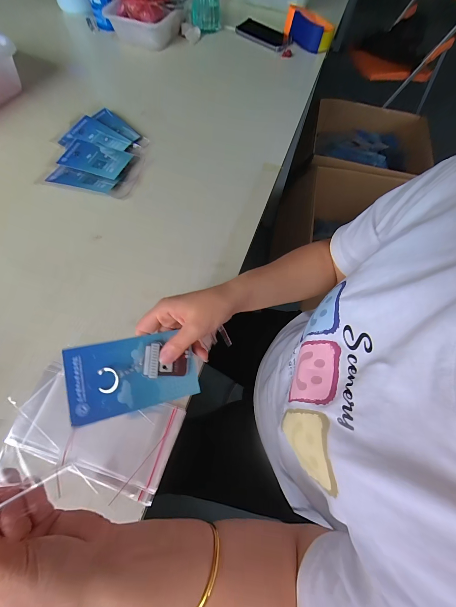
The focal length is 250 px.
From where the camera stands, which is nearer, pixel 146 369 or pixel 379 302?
pixel 379 302

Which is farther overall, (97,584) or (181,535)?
(181,535)

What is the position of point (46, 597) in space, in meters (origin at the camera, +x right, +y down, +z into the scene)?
(-0.122, 0.196, 0.169)

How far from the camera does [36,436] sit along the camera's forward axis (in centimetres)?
31.4

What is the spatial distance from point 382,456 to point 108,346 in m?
0.27

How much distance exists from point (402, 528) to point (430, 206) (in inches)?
9.70

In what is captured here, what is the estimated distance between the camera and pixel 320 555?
0.24 meters

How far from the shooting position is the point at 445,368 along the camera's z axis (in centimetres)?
17.2

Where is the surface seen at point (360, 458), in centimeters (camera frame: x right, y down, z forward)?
(9.7, 11.4, 18.6)

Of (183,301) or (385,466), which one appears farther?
(183,301)

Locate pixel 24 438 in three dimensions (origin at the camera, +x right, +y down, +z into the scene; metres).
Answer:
(-0.251, 0.167, 0.312)

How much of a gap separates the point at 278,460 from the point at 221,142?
1.34 m

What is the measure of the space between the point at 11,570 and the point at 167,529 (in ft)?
0.39

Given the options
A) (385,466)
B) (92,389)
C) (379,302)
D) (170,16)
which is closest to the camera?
(385,466)

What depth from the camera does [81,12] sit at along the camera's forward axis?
77.0cm

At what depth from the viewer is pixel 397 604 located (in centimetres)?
15.9

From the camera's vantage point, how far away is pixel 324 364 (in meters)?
0.25

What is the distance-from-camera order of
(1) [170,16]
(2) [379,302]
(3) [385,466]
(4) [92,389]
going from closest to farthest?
(3) [385,466] → (2) [379,302] → (4) [92,389] → (1) [170,16]

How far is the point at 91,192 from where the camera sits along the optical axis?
477mm

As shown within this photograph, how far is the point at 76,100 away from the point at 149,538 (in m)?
1.00

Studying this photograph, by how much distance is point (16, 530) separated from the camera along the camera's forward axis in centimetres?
19.7

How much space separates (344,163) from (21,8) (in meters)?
1.31

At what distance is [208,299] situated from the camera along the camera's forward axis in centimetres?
28.8
